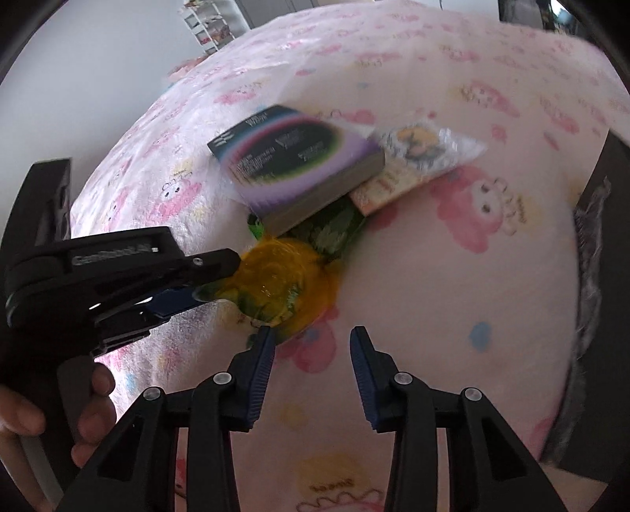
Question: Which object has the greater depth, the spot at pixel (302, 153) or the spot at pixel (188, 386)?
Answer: spot at pixel (302, 153)

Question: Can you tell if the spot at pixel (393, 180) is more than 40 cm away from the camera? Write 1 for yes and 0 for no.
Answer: 0

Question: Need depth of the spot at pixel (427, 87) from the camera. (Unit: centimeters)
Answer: 21.2

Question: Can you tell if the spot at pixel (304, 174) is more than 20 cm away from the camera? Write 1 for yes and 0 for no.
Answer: 0

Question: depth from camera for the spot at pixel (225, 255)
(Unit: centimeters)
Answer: 13.7

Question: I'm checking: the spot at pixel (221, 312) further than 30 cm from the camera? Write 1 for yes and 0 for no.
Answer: 0

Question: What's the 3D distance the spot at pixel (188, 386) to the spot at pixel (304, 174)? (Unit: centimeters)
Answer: 18.0

